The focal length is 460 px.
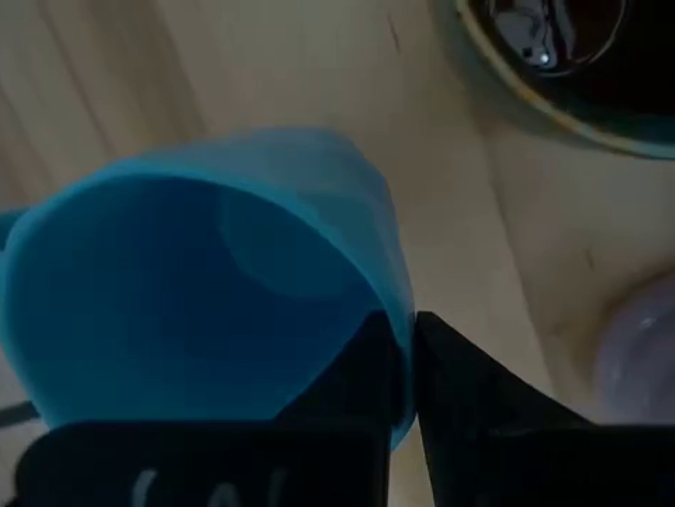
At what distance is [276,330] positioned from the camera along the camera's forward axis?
157 mm

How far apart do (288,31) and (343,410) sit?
0.176 meters

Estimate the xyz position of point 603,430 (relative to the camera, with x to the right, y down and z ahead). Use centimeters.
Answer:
(2.1, 1.4, 3.4)

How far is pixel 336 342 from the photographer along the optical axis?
0.147 meters

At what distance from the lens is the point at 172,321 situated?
0.142 meters

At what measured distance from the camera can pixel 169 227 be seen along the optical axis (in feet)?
0.471

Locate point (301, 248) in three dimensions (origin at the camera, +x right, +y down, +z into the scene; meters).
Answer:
(-0.013, -0.002, 0.164)

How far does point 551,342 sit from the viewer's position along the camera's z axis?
0.208 metres

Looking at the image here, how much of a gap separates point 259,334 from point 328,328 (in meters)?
0.023

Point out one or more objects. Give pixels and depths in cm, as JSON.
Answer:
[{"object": "blue mug", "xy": [196, 268], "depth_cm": 15.6}]

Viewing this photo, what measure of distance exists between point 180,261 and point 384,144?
0.100 metres

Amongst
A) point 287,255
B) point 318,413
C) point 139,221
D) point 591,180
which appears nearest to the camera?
point 318,413

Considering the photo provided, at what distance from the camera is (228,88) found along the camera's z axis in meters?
0.205

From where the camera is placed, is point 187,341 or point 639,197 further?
point 639,197

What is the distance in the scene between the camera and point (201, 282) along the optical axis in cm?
15.6

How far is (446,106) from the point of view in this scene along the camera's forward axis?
190 millimetres

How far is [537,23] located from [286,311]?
0.474 feet
